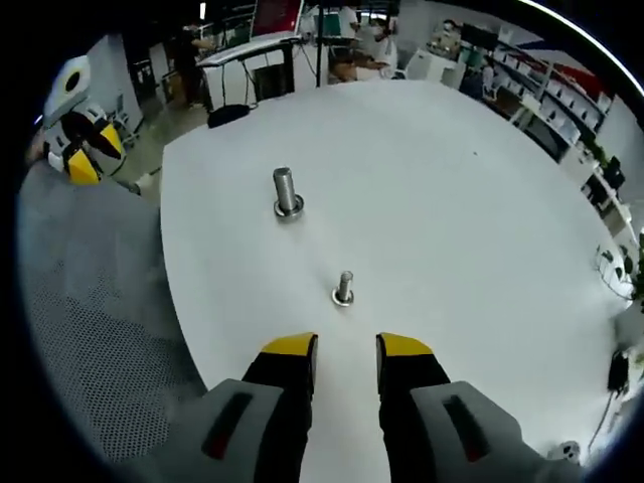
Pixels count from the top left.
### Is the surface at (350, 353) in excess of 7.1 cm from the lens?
yep

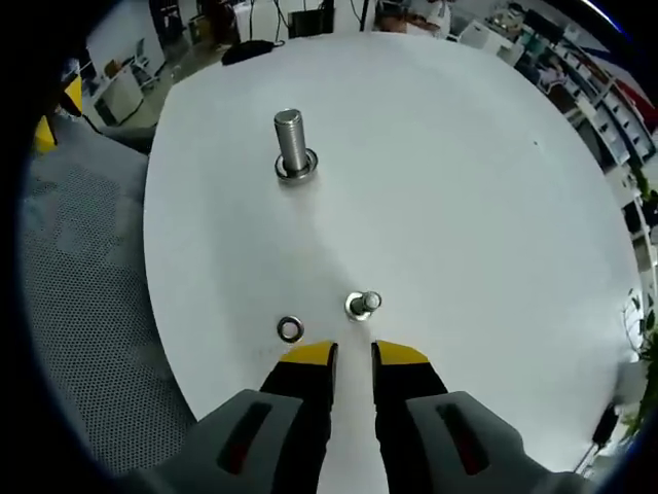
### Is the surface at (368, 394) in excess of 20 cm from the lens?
nope

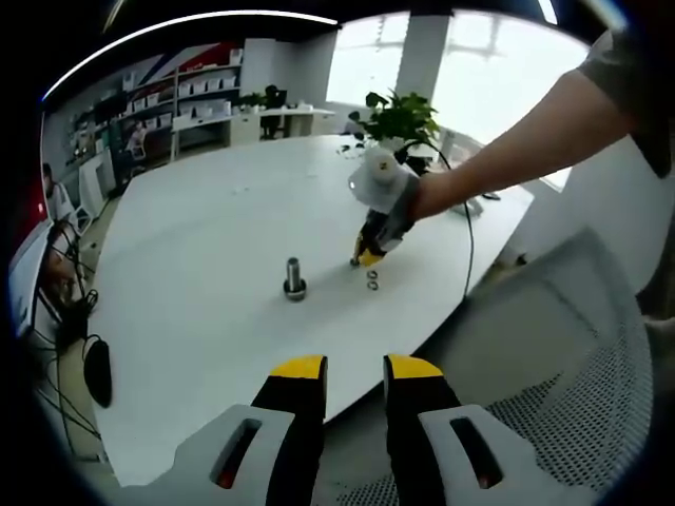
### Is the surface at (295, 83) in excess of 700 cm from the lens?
nope

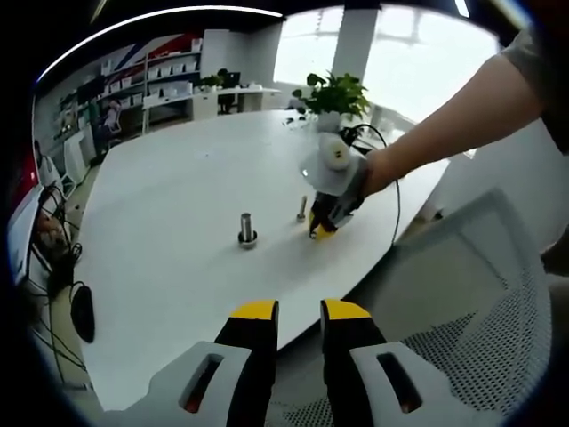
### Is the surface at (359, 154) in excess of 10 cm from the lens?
yep

